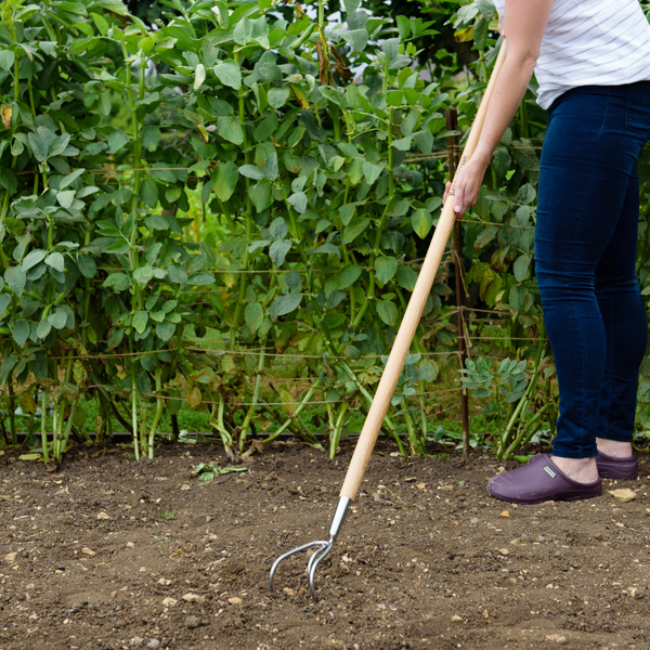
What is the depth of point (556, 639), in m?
3.748
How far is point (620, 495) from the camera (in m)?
4.332
